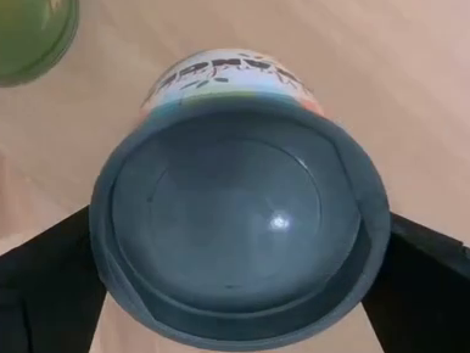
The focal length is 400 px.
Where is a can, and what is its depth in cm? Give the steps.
Position in the image: (239, 208)
Opposite edges: (124, 140), (367, 287)
Span in the image = √((367 - 124)² + (287 - 140)²) = 284 px
Physical span ≈ 5.9 cm
Depth = focal length · physical span / span in the image = 400 · 5.9 / 284 = 8.3 cm
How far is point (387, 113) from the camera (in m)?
0.173
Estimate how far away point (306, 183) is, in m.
0.084
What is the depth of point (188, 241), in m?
0.087
